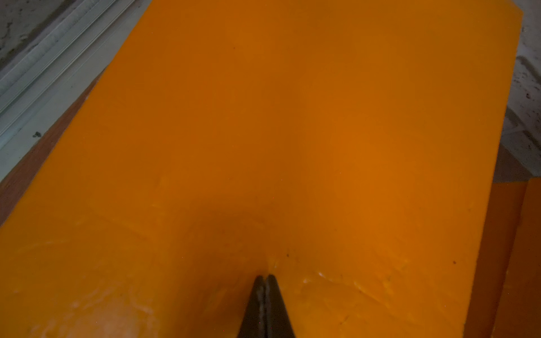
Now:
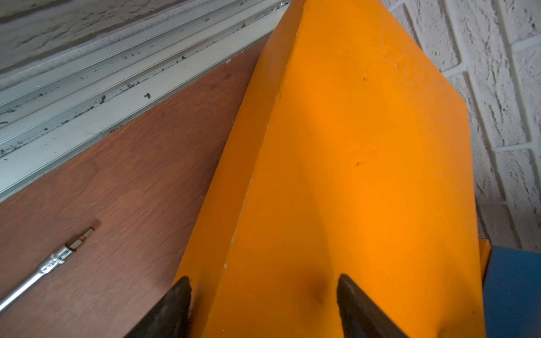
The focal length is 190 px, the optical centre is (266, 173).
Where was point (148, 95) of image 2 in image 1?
[37, 134]
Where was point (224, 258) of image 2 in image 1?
moved
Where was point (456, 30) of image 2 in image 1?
out of view
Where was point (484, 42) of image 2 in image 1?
out of view
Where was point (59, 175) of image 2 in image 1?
out of view
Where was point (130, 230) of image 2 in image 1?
hidden
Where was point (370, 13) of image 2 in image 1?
out of view
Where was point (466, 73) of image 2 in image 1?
out of view
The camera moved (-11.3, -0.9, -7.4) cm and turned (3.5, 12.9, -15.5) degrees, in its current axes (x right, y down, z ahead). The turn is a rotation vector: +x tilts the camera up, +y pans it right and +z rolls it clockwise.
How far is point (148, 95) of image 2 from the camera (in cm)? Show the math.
Same point in image 1: (37, 134)
Lens distortion: small
Without the rotation = (37, 134) rotated by (-3.5, -12.9, 15.5) degrees = (-72, 45)
Disparity in x = -72 - 148 = -220 px
Pixels from centre = -72 - 266 = -338 px
Depth = (focal length * move right - pixels from centre * move ahead) / disparity = (190 * (-11.3) - (-338) * (-7.4)) / (-220) = (-2147 - 2501.2) / (-220) = -4648.2 / (-220) = 21.1 cm
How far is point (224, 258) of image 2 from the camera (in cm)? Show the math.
Same point in image 1: it moved, so can't triangulate
Depth: about 8.4 cm
